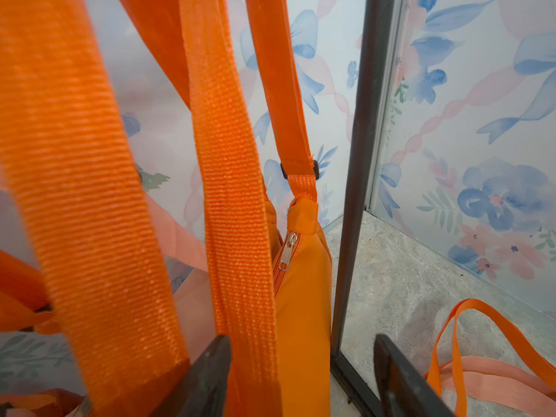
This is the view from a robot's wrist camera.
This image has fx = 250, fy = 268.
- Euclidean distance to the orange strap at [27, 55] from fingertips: 10.7 centimeters.
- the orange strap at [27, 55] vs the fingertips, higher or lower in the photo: Higher.
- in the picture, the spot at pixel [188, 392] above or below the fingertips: Below.
